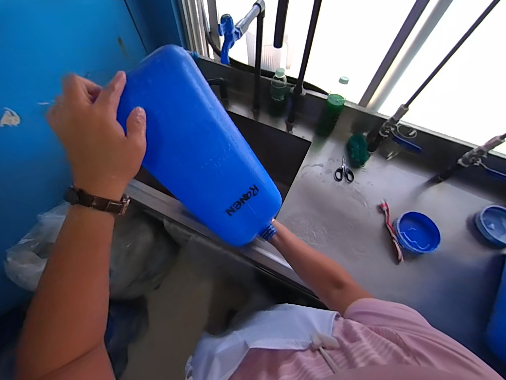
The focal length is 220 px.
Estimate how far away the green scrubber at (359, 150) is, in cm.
77.7
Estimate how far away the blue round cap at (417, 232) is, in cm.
64.2
